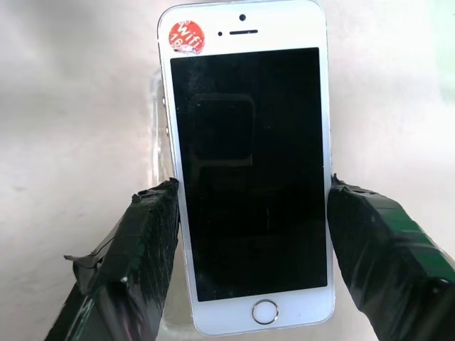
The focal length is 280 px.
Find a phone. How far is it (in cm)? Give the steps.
Position in the image: (249, 170)
Edge pixels: (174, 172), (330, 161)
Size in the image = sqrt((330 - 174)**2 + (172 - 161)**2) = 156 px
Real size ~ 5.3 cm
Depth = focal length * real size / size in the image = 280 * 5.3 / 156 = 9.5 cm
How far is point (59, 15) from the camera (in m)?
0.122
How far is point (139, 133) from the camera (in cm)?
13.0
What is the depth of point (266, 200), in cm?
9.5
